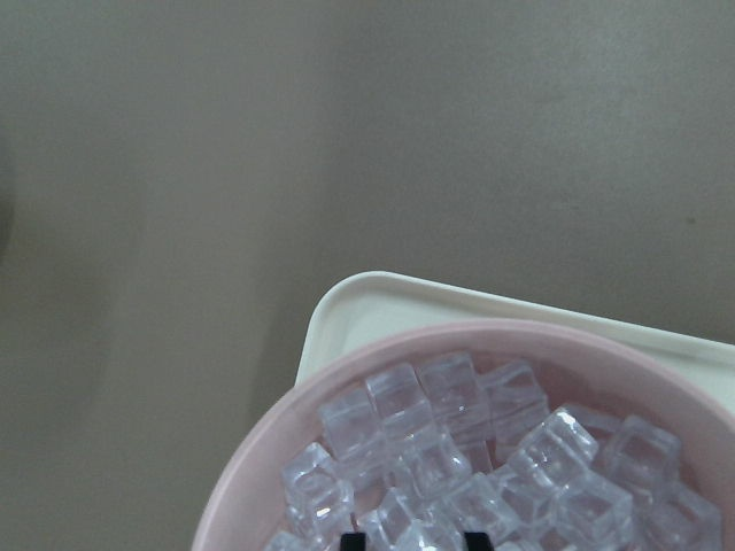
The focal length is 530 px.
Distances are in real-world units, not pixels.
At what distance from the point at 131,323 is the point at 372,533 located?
0.174 metres

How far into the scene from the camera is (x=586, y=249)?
10.43 inches

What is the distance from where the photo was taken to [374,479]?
0.690 feet

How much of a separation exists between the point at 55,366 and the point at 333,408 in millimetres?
188

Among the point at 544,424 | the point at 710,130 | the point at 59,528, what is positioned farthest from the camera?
the point at 59,528

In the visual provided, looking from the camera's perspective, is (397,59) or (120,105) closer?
(397,59)

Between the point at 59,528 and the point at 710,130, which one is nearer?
the point at 710,130

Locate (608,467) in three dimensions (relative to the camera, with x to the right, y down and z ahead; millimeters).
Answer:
(88, 72, 196)

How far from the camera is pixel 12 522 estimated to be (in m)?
0.291

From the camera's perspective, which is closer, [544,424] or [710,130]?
[544,424]

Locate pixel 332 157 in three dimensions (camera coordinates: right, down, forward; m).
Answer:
(-0.020, -0.063, 0.290)

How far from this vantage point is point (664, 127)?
26.6cm

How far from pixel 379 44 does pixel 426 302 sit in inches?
5.72

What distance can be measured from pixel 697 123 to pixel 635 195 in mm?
48

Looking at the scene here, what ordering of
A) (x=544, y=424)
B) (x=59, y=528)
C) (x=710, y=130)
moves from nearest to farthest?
(x=544, y=424)
(x=710, y=130)
(x=59, y=528)

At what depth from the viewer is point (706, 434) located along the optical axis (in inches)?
6.76

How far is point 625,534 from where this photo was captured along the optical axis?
0.192 meters

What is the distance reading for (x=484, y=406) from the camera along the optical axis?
208mm

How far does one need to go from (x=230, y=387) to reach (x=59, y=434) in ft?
0.335

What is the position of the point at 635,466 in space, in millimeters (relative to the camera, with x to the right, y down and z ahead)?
(97, 70, 193)

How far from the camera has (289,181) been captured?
0.292 meters

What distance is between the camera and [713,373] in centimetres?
24.7

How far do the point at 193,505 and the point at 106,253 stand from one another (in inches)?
5.80
